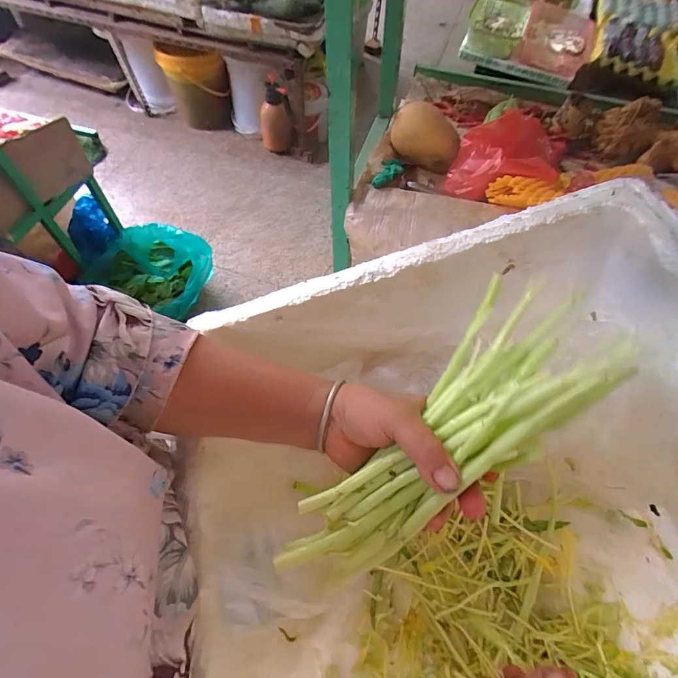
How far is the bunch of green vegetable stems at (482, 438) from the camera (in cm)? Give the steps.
Edge pixels: (564, 308), (336, 570)
Actual size ≈ 22.3 cm
Size in pixels = √((564 - 336)² + (570 - 308)²) = 347 px
Focal length ≈ 400 px
Distance = focal length × actual size / size in pixels = 400 × 22.3 / 347 = 25.7 cm
